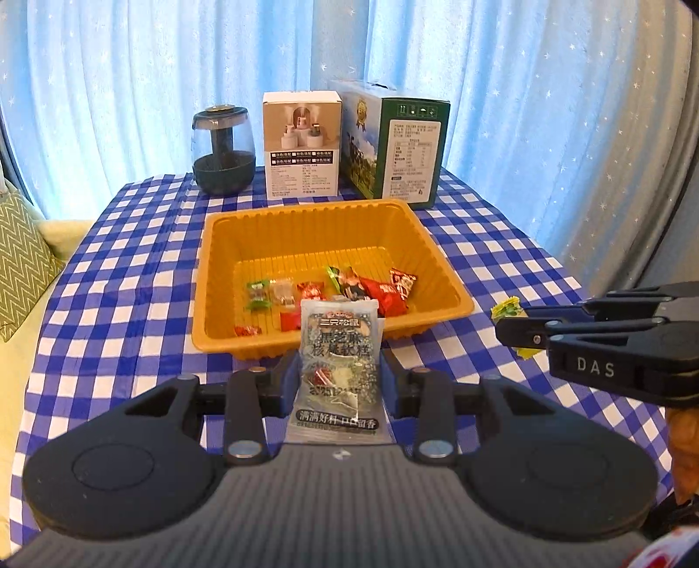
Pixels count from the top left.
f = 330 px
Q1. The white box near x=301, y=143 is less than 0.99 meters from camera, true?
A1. yep

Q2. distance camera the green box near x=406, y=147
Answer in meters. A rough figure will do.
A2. 0.49 meters, roughly.

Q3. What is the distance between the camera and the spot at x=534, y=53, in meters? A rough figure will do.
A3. About 0.60 meters.

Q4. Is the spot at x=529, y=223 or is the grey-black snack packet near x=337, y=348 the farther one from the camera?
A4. Looks like the spot at x=529, y=223.

